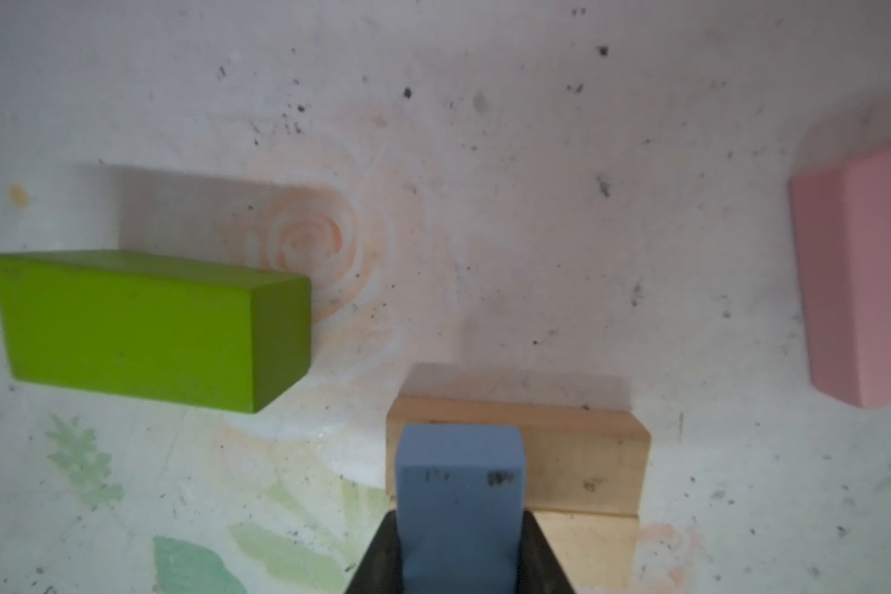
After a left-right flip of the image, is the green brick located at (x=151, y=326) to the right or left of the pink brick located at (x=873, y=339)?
Right.
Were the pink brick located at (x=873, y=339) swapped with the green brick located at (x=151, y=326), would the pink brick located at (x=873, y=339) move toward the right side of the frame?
No.
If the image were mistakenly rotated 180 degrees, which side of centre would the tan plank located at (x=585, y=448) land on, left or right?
Left.
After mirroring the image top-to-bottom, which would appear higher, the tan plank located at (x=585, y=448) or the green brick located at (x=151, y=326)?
The tan plank.
